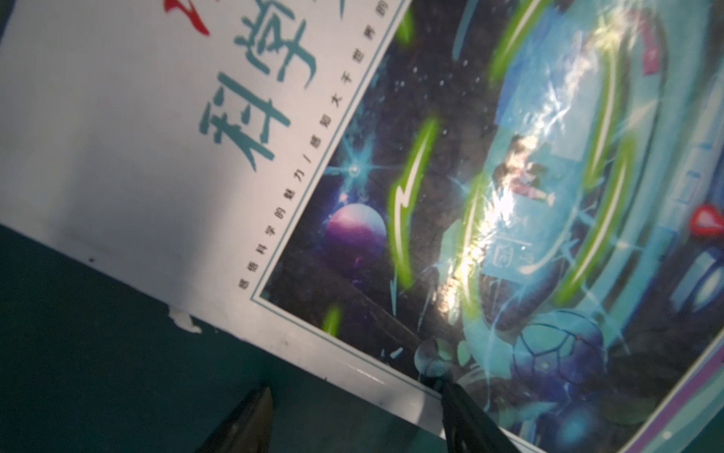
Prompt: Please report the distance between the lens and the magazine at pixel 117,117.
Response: approx. 7.1 centimetres

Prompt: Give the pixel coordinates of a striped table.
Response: not visible

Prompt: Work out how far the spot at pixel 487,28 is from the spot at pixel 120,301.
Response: approx. 13.8 centimetres

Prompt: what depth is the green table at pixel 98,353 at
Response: approx. 8.7 centimetres

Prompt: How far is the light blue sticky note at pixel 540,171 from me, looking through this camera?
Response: not in frame

